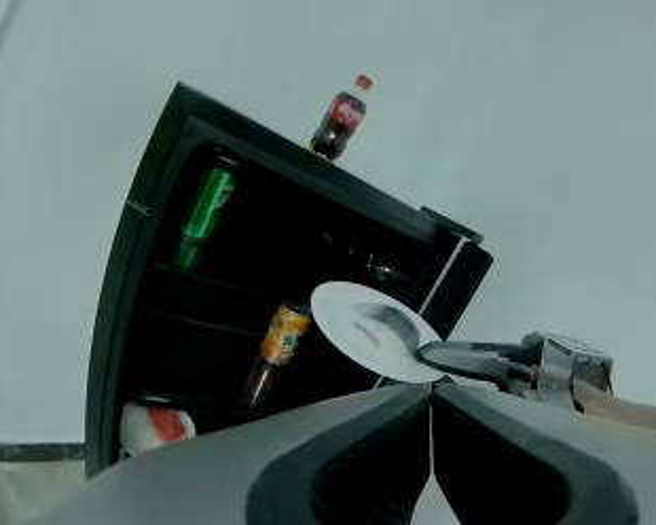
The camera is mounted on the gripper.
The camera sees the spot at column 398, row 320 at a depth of 32 centimetres.
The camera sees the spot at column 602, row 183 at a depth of 53 centimetres.
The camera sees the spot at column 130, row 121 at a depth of 47 centimetres.
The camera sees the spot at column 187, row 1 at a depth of 42 centimetres.
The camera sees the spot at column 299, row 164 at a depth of 30 centimetres.
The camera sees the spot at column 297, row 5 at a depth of 49 centimetres.
